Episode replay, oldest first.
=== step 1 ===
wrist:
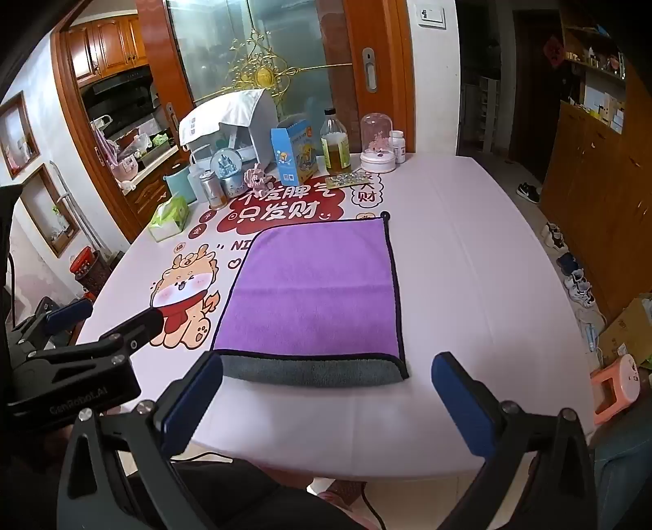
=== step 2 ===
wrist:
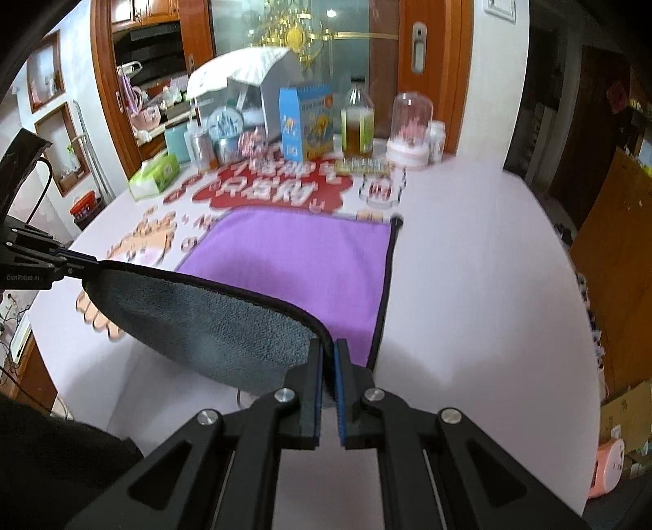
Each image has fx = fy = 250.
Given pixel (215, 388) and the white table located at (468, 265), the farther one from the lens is the white table located at (468, 265).
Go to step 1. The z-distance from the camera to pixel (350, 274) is 42 cm.
